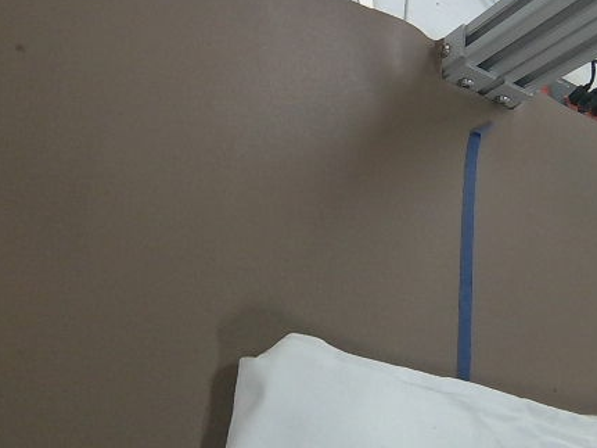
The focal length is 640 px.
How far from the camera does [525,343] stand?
40.6cm

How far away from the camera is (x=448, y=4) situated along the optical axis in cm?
61.7

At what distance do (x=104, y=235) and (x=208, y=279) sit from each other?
0.054m

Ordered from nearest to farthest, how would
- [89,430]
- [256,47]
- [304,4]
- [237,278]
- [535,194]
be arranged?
[89,430], [237,278], [256,47], [304,4], [535,194]

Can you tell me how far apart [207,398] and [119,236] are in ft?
0.281

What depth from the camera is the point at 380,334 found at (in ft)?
1.173

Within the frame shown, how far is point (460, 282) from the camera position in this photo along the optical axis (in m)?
0.394

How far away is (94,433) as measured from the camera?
278 mm

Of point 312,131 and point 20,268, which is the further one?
point 312,131

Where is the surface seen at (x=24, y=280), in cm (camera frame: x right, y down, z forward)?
(-11.8, 2.4, 27.9)

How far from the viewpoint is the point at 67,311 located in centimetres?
28.4

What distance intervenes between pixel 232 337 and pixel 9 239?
0.364 feet

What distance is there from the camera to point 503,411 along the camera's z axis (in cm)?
38.1

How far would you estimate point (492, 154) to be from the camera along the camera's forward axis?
1.430 ft

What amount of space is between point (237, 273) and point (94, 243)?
0.233 feet

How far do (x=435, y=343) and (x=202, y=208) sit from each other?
0.155m

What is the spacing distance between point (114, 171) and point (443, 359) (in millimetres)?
210

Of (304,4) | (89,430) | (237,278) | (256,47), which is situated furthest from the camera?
(304,4)

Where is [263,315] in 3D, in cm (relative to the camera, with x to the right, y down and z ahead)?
(-1.7, 4.6, 32.8)

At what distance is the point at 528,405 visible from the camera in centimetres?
38.7

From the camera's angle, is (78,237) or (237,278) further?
(237,278)

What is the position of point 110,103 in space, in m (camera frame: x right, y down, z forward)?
(-0.093, -0.060, 0.318)

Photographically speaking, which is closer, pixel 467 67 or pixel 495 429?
pixel 495 429
